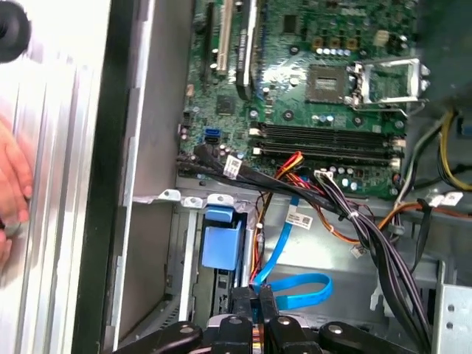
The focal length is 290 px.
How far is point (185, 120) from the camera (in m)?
0.330
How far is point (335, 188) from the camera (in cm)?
27.0
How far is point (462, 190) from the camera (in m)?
0.276
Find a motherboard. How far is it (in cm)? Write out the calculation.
Pixel: (274, 82)
Edge pixels: (188, 77), (382, 98)
Size in the image = sqrt((382 - 188)^2 + (98 - 77)^2) = 195 px
Real size ≈ 21.7 cm
Depth = focal length * real size / size in the image = 290 * 21.7 / 195 = 32.3 cm
